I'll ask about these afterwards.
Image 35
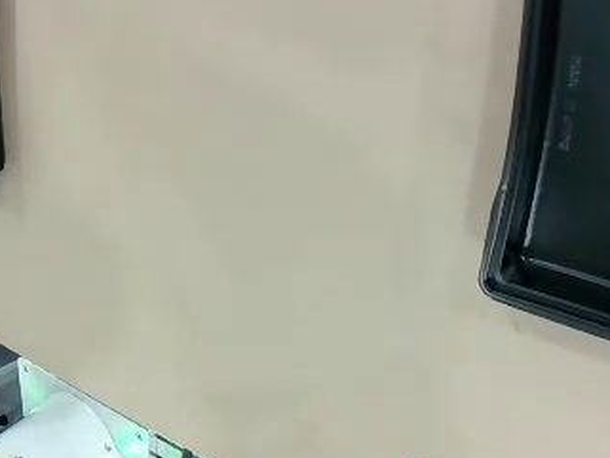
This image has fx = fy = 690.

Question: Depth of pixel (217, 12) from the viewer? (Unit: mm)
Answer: It's roughly 381mm from the lens.

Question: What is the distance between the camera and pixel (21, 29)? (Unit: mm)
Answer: Its depth is about 472mm.

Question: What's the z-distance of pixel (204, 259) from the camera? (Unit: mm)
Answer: The depth is 433mm.

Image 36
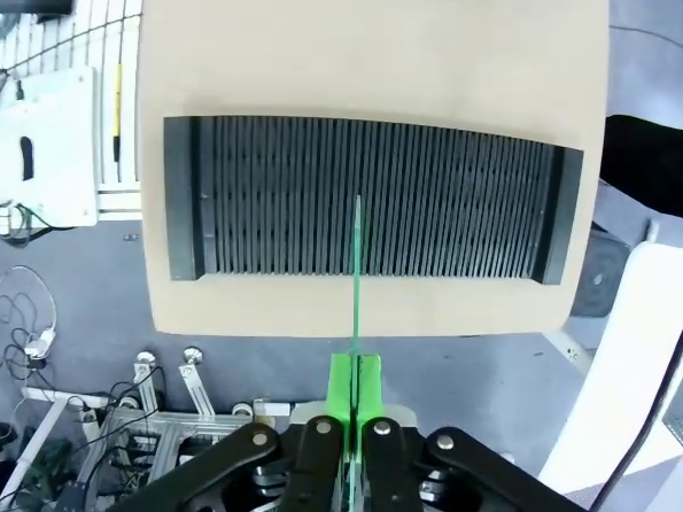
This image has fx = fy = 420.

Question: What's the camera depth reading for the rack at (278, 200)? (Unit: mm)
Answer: That's 442mm.

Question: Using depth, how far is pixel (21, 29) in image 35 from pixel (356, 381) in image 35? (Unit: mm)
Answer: ~353mm

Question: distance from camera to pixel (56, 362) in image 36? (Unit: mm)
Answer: It's roughly 1443mm from the lens.

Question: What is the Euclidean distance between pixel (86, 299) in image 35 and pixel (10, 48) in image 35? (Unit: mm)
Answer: Just about 208mm.

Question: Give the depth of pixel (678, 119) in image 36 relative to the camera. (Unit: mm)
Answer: Approximately 1402mm.

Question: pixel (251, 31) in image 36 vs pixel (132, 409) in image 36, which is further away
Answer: It would be pixel (132, 409) in image 36.

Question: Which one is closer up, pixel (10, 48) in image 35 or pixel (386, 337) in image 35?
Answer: Pixel (386, 337) in image 35, by the look of it.

